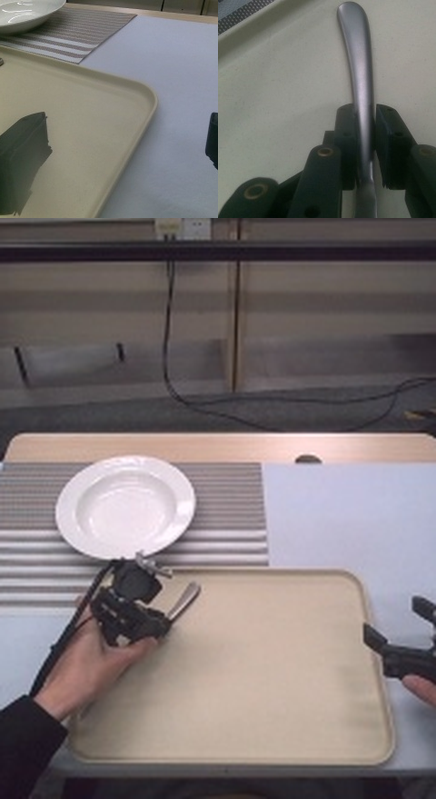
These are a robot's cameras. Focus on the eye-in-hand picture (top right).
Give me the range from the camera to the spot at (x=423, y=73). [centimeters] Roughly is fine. 12cm
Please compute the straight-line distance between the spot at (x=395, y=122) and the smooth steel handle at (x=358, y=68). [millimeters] 37mm
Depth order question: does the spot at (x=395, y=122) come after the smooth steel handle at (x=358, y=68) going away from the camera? no
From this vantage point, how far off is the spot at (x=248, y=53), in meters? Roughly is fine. 0.12m
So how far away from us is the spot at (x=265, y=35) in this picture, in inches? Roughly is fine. 5in
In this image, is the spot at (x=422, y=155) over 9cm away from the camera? no
